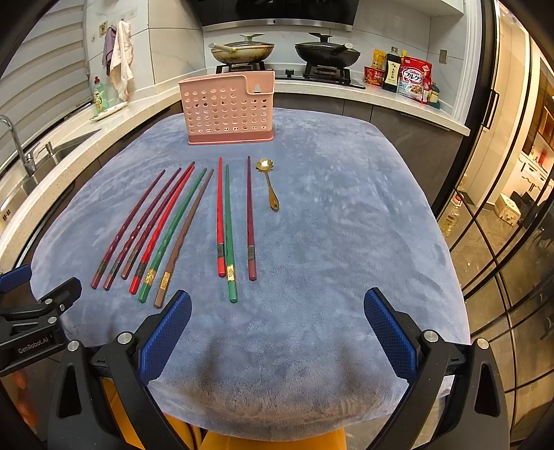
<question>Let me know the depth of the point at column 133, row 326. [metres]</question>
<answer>Roughly 0.162m.</answer>
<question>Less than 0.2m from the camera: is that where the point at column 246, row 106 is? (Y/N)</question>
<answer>N.</answer>
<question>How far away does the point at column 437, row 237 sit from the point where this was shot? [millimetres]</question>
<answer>Its depth is about 249mm.</answer>
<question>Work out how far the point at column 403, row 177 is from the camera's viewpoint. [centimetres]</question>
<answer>34.2cm from the camera.</answer>
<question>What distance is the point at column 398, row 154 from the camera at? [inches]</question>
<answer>Depth: 16.0in.</answer>
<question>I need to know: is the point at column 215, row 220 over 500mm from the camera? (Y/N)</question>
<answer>N.</answer>
